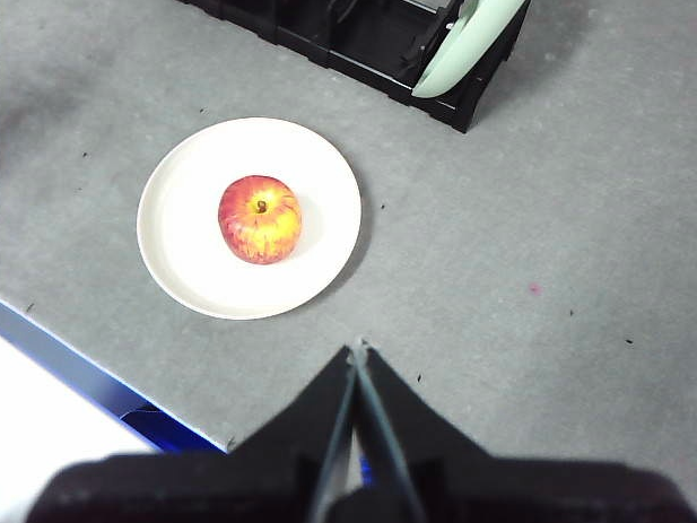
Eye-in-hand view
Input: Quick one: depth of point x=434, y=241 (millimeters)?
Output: ~474 millimeters
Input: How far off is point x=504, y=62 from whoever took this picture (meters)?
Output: ~0.541 meters
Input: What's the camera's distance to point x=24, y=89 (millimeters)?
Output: ~538 millimeters
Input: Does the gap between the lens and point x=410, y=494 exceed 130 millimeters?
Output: No
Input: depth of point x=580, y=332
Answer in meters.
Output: ~0.440 meters
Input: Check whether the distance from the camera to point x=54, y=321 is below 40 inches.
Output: Yes
